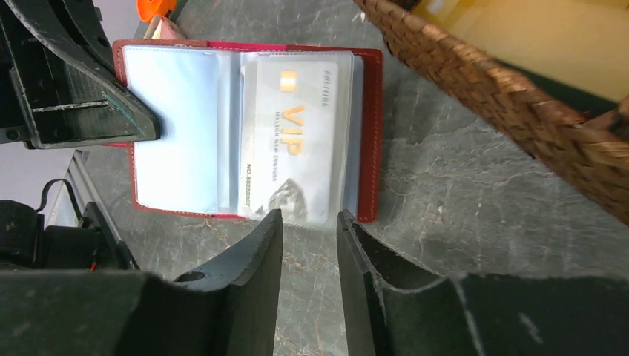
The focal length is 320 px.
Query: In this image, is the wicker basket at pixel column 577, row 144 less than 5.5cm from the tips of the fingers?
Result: No.
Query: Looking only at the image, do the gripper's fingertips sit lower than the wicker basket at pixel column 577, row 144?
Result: Yes.
